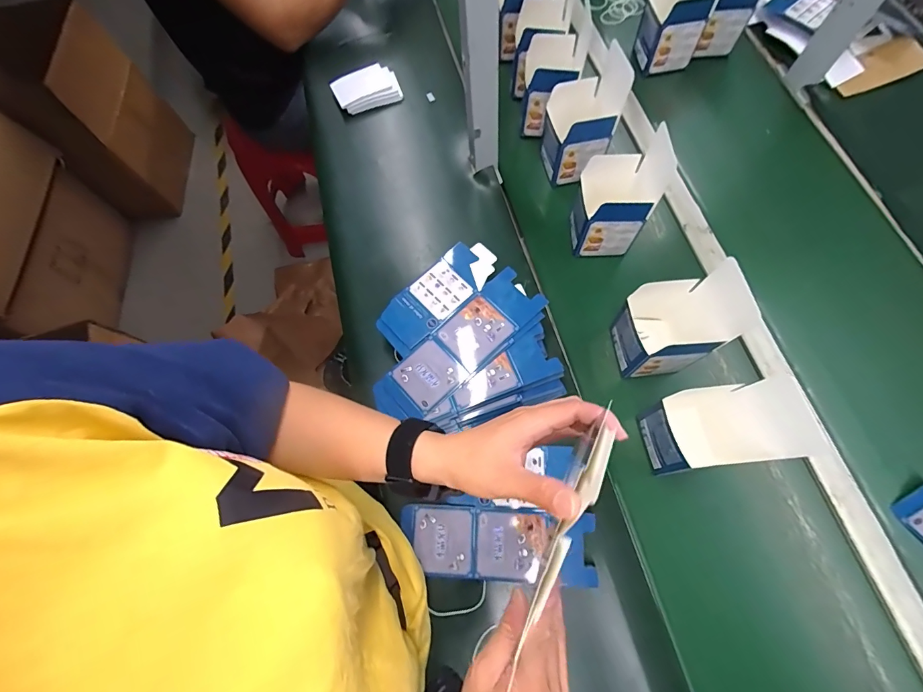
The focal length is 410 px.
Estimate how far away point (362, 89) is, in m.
0.783
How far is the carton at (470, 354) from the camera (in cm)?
55.1
